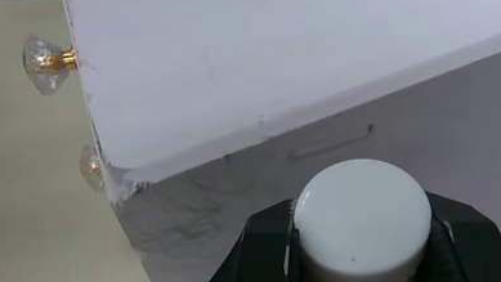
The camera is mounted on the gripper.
How much is the width of the white cap? (in mm)
22 millimetres
